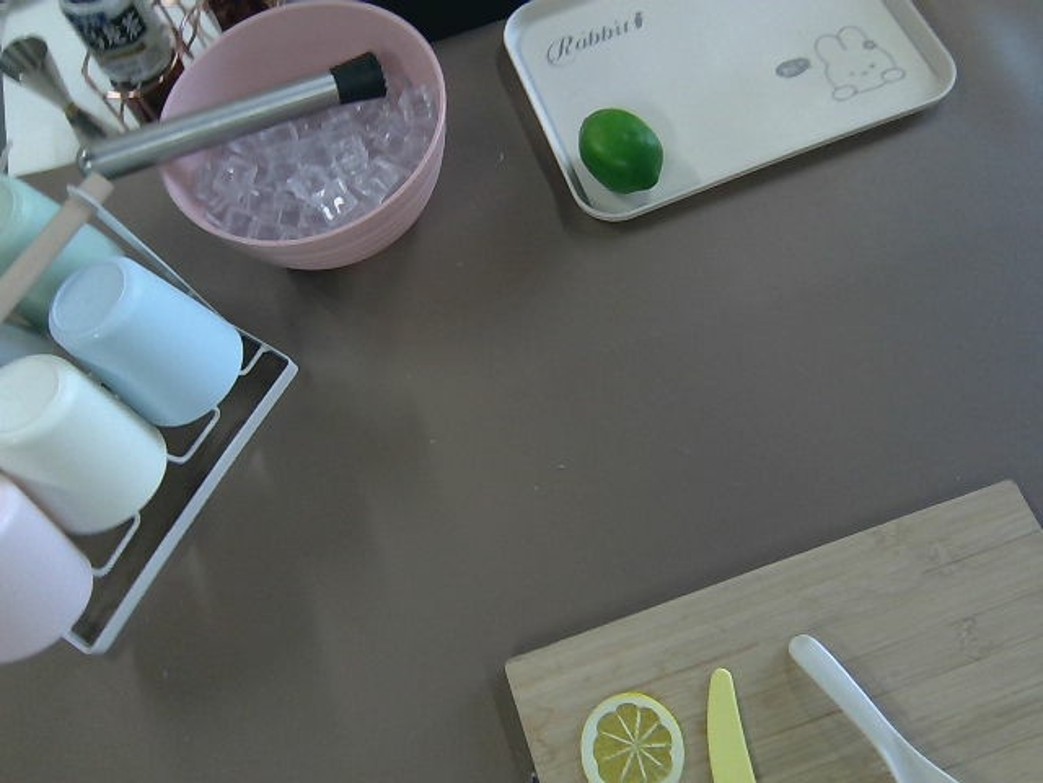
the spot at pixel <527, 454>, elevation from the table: 0.0 cm
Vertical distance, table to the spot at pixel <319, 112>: 7.1 cm
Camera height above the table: 48.9 cm
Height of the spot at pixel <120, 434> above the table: 11.4 cm
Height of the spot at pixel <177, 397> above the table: 10.2 cm
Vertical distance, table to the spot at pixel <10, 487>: 14.4 cm
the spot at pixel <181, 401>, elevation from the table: 9.8 cm
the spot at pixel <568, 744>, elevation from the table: 1.6 cm
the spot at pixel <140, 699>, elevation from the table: 0.0 cm
